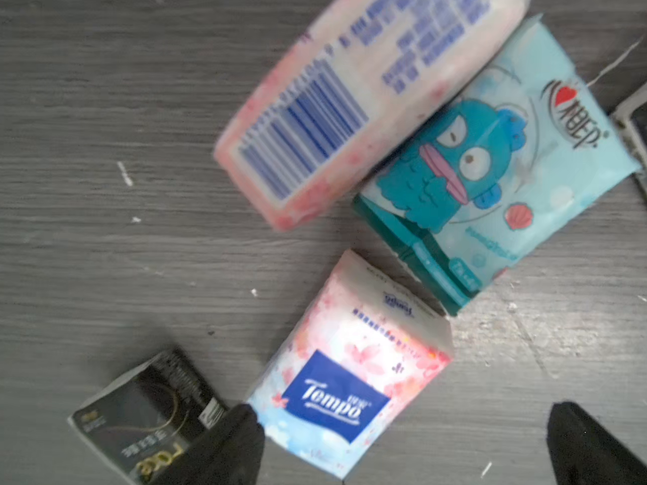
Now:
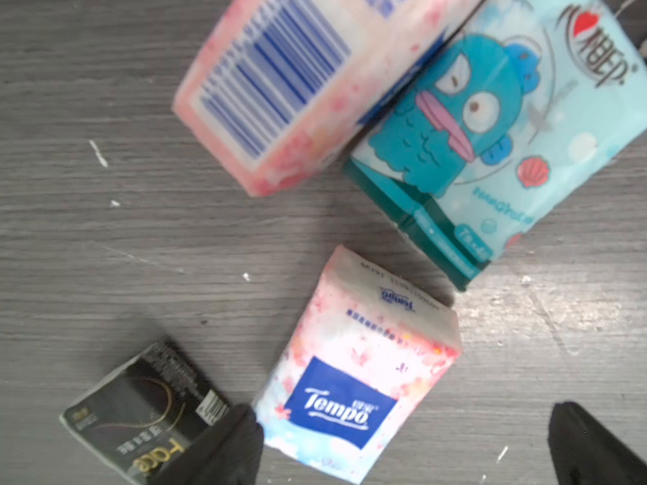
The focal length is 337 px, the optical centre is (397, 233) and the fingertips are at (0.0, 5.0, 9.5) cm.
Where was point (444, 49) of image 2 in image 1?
[445, 110]
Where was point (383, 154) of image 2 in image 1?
[388, 194]
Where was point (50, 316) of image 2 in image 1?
[64, 321]
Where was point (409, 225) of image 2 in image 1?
[407, 255]
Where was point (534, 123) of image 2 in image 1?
[520, 175]
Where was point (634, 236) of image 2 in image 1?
[609, 271]
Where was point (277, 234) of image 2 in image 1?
[285, 255]
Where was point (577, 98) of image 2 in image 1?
[558, 157]
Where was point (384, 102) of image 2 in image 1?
[391, 152]
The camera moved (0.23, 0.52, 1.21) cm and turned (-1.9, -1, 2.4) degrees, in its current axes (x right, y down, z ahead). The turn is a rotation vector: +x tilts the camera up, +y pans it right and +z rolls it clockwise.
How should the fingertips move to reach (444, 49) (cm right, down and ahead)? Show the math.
Same point in image 1: (445, 110)
Lens distortion: small
With the camera's turn undone = (445, 110) rotated by (1.9, 1, -2.4) degrees = (446, 95)
Disparity in y = 95 - 49 = 46 px
Pixels from centre = 95 - 233 = -138 px
Depth = (focal length * move down - pixels from centre * move ahead) / disparity = (337 * 0.52 - (-138) * 1.21) / 46 = (175.24 - (-166.98)) / 46 = 342.22 / 46 = 7.4 cm
Right of the camera: about 1.0 cm
Down from the camera: about -3.8 cm
Offset = (right, down, depth) - fingertips = (1.0, -3.8, 7.4) - (0.0, 5.0, 9.5) = (1.0, -8.8, -2.1) cm
If I closed now, would that point be between the fingertips? no
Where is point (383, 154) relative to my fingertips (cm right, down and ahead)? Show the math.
Same point in image 1: (388, 194)
Lens distortion: small, but non-square pixels can throw off triangulation
Depth: about 9.0 cm
Right of the camera = (x - centre x) * depth / focal length = (383 - 397) * 9.0 / 337 = -0.4 cm
Down from the camera = (y - centre y) * depth / focal length = (154 - 233) * 9.0 / 337 = -2.1 cm
Offset = (right, down, depth) - fingertips = (-0.4, -2.1, 9.0) - (0.0, 5.0, 9.5) = (-0.4, -7.1, -0.5) cm
If I closed now, would that point be between the fingertips? no
